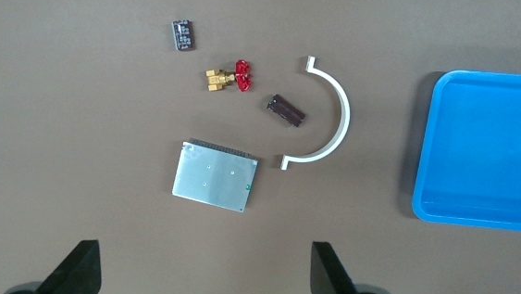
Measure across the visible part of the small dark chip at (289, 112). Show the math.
True size: about 6.4 cm
Edge pixels: (270, 99), (301, 121)
Size in pixels = sqrt((301 - 270)^2 + (121 - 99)^2) = 38 px
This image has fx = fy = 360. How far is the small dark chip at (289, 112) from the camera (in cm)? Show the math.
Depth = focal length * true size / size in pixels = 360 * 6.4 / 38 = 60.6 cm
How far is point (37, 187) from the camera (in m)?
0.675
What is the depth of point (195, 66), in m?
0.619
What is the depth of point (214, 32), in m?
0.607
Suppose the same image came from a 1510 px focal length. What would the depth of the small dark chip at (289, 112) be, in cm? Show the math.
Depth = focal length * true size / size in pixels = 1510 * 6.4 / 38 = 254.3 cm
